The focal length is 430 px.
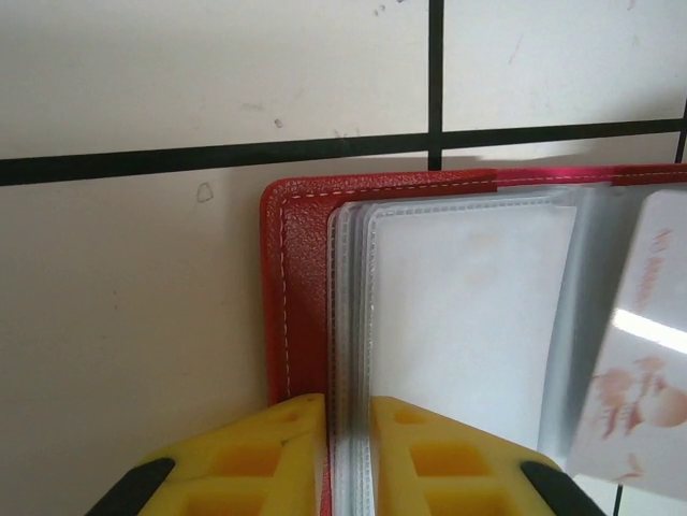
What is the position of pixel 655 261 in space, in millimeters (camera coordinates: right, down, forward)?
(75, 0, 101)

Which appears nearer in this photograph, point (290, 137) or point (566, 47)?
point (290, 137)

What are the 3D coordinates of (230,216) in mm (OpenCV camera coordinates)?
(-21, -8, 81)

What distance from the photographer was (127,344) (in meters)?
0.078

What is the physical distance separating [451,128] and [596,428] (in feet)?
0.292

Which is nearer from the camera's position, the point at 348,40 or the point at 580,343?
the point at 348,40

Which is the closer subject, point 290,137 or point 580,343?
point 290,137

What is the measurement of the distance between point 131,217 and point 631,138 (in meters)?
0.138

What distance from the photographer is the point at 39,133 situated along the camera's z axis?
2.55 inches

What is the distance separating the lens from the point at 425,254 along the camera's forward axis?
0.293 ft

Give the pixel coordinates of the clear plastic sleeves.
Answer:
[462,301]

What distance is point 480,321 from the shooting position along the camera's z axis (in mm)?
101

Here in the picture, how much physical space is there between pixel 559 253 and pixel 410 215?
0.049 metres

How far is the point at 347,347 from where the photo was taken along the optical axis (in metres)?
0.089

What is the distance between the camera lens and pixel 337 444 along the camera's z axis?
3.72 inches

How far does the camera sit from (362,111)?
0.087 m

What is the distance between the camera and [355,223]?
0.083m

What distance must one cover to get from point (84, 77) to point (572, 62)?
0.364 ft
